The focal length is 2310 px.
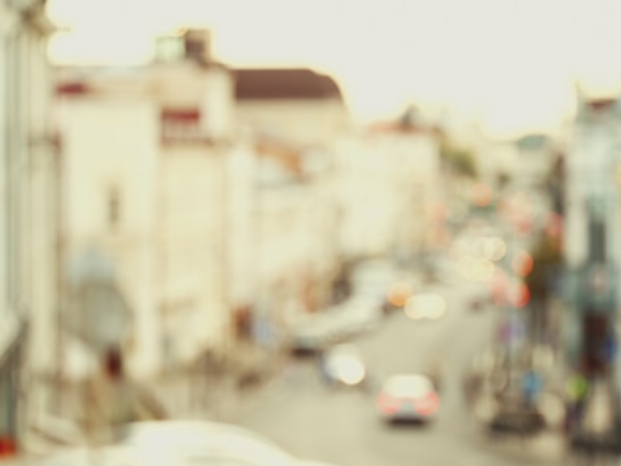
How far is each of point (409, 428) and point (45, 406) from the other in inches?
699

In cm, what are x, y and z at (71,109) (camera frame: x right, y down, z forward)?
(-822, -425, 7961)

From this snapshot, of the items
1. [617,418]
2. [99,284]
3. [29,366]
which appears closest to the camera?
[99,284]

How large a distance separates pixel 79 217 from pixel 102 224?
86cm

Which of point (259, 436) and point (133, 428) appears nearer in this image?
point (133, 428)

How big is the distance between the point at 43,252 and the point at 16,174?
921cm

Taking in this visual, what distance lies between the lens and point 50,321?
4843cm

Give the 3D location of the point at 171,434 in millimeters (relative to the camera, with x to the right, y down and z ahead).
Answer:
(-1656, 2408, 27548)

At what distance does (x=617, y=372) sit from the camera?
191ft

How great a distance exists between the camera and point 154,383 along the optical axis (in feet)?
256

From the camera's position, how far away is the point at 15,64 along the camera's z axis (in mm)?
37735

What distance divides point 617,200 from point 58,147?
33.5 metres

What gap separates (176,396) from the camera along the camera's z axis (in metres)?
73.7

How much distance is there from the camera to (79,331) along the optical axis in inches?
627

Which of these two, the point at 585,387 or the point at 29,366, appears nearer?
the point at 29,366

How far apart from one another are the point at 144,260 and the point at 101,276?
63.9 meters

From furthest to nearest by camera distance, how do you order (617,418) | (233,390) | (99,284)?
(233,390) > (617,418) > (99,284)

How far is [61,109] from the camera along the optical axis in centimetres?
7793

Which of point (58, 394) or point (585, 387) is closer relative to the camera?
point (58, 394)

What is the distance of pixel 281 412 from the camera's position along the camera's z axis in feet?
232

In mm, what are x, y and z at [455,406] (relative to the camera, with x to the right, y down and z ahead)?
(4899, 5842, 77779)

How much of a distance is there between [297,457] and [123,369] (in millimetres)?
17974

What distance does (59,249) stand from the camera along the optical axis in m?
48.3
